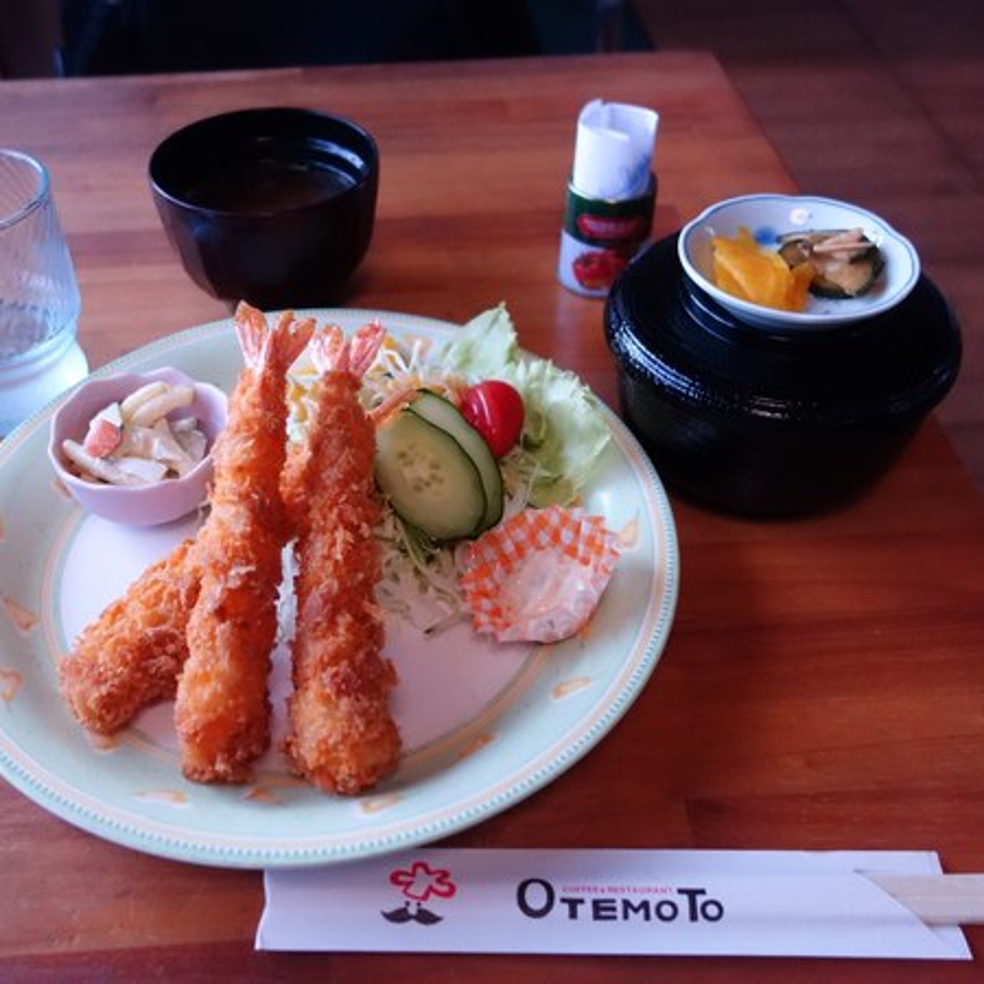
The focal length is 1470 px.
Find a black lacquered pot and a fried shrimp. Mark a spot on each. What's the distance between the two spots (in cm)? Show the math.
Black lacquered pot: at (770, 390), depth: about 49.7 cm
Fried shrimp: at (241, 567), depth: about 47.4 cm
Gap across the image: about 18.5 cm
Depth gap = 49.7 - 47.4 = 2.3 cm
Straight-line distance = sqrt(gap across the image^2 + depth gap^2) = sqrt(18.5^2 + 2.3^2) = 18.6 cm
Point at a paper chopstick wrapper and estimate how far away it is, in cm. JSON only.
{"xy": [630, 902], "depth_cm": 42.6}
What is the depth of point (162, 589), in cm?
49.0
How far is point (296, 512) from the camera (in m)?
0.512
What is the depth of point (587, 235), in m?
0.631
